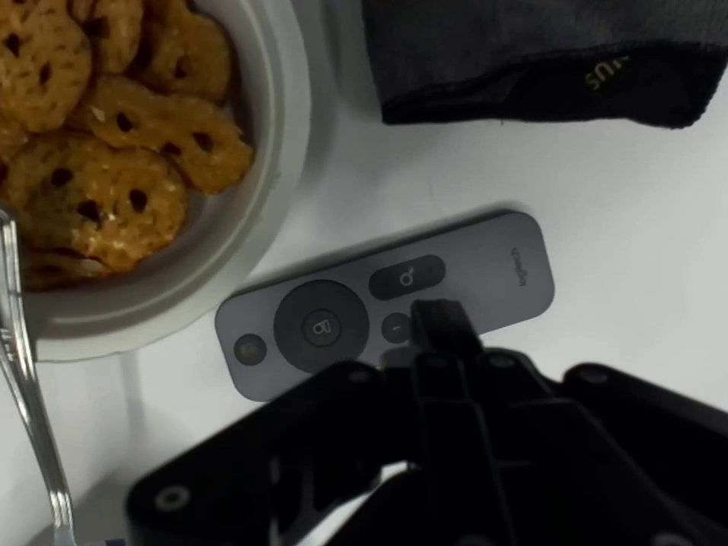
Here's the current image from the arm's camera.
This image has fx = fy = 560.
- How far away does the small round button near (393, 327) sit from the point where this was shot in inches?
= 9.2
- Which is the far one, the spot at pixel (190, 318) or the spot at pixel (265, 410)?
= spot at pixel (190, 318)
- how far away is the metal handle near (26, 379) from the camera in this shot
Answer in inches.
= 6.3
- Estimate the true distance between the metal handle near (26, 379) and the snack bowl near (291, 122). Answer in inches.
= 4.4
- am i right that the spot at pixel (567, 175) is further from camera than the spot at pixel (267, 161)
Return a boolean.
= True
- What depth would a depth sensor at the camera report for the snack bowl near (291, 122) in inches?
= 6.6
